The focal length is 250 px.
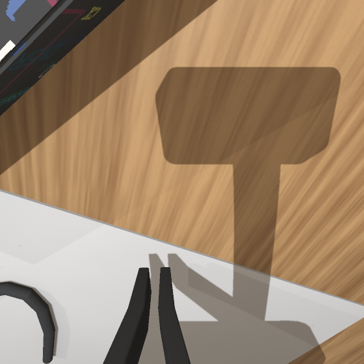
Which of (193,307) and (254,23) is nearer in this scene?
(254,23)

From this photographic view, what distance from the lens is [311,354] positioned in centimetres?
18.2

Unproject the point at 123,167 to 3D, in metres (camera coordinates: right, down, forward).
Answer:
(-0.022, -0.006, 0.095)

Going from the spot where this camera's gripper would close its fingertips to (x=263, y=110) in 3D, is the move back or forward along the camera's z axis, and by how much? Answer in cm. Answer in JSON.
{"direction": "back", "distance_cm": 2.8}

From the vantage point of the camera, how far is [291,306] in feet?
0.477

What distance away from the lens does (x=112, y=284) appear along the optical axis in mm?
133

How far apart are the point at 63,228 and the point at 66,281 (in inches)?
1.55

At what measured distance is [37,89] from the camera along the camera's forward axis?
0.079 m

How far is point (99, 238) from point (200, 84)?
80 millimetres

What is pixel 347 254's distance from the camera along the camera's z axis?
4.79 inches

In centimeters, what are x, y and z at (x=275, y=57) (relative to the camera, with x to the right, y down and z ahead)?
(2.8, -3.7, 7.4)

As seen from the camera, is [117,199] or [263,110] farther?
[117,199]

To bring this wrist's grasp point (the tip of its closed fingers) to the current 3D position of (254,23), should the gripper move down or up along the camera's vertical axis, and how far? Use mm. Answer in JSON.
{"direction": "up", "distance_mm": 87}

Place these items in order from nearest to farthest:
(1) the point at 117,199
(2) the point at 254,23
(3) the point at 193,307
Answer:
(2) the point at 254,23 < (1) the point at 117,199 < (3) the point at 193,307

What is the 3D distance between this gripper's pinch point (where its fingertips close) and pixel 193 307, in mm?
50

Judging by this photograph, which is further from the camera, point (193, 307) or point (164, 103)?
point (193, 307)

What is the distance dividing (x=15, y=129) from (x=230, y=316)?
0.148m

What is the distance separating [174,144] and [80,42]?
41 mm

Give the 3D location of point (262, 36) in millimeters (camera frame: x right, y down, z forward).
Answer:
(23, -41, 71)

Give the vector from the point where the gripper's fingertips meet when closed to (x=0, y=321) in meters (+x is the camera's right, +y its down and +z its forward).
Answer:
(-0.101, 0.043, 0.045)

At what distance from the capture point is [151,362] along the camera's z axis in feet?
0.614

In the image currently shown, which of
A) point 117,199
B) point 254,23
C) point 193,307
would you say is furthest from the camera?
point 193,307

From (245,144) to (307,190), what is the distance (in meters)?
0.034

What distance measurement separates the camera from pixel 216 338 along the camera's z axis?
0.166 metres

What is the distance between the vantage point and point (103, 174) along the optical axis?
9.6 cm

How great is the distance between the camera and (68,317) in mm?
152

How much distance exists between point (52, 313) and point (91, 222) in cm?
8.3
